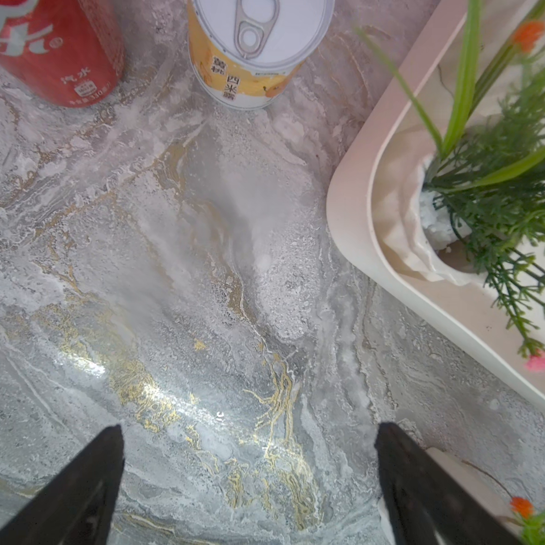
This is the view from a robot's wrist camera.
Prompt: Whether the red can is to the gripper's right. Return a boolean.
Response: false

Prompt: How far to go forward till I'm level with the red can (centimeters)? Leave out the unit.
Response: 8.4

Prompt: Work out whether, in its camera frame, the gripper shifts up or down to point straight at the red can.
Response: up

